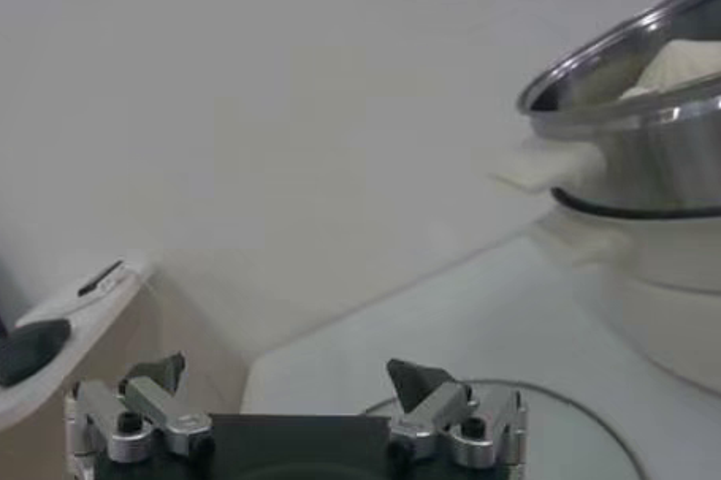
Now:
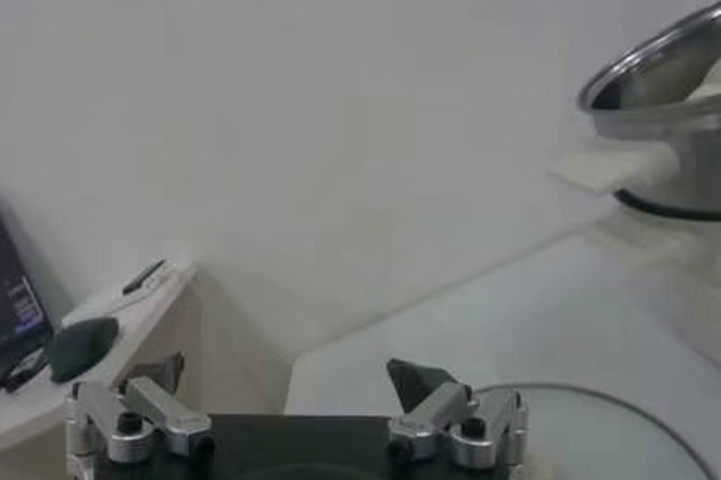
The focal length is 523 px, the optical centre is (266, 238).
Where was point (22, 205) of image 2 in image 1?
out of view
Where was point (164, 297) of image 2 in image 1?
[119, 298]
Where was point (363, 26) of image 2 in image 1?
[319, 27]
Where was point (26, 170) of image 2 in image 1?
out of view
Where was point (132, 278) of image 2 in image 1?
[88, 279]
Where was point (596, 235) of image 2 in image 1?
[536, 233]
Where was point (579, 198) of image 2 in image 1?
[529, 199]
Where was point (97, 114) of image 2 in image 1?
[51, 113]
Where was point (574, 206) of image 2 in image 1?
[525, 207]
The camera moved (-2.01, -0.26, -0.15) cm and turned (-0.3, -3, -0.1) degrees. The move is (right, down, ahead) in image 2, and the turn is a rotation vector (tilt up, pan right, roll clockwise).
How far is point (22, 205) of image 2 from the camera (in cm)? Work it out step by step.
Match in image 1: out of view, so can't triangulate
Estimated depth ~ 79.1 cm
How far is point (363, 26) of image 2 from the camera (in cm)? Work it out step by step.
Match in image 1: (319, 27)
Lens distortion: small
Without the rotation = (319, 27) rotated by (0.3, 3, 0.1) degrees = (347, 22)
Parallax in x = 347 - 363 = -16 px
Pixels from centre = 347 - 266 = 81 px
Depth = (focal length * move right - pixels from centre * move ahead) / parallax = (523 * (-2.01) - 81 * (-0.15)) / (-16) = (-1051.23 - (-12.15)) / (-16) = -1039.08 / (-16) = 64.9 cm
